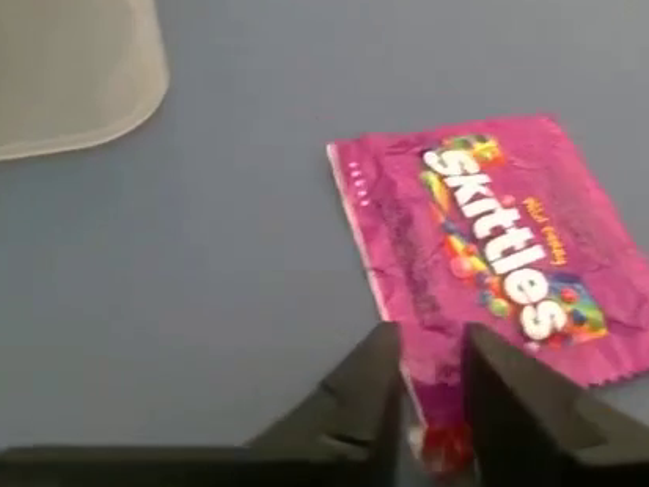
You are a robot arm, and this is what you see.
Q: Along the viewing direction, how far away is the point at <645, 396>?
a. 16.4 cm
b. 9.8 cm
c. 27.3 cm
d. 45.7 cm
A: b
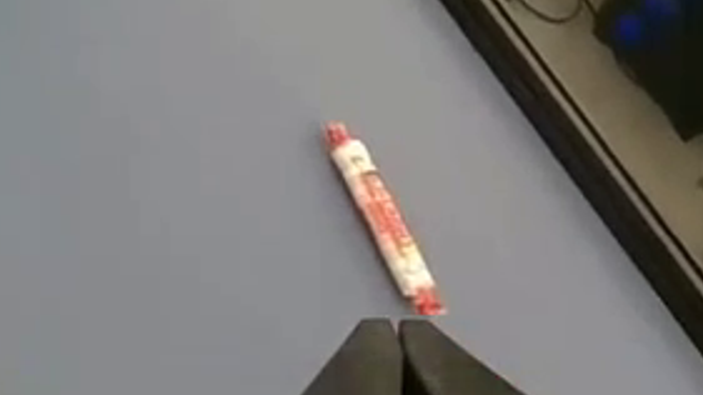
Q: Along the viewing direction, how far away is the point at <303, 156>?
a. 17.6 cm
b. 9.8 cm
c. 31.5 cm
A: c
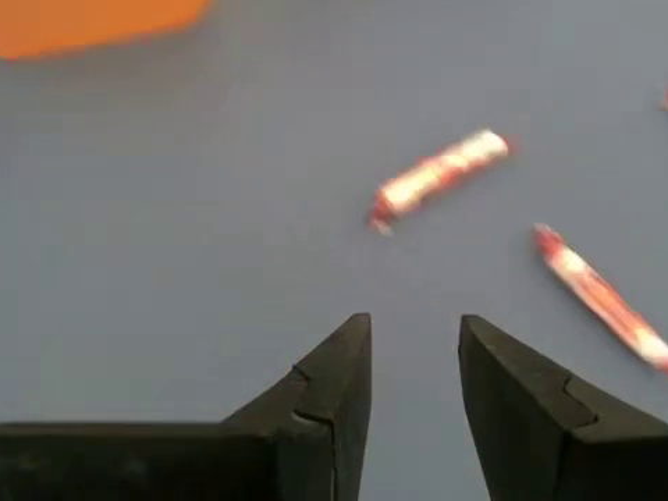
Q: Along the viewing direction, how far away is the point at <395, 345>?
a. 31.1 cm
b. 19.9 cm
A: b
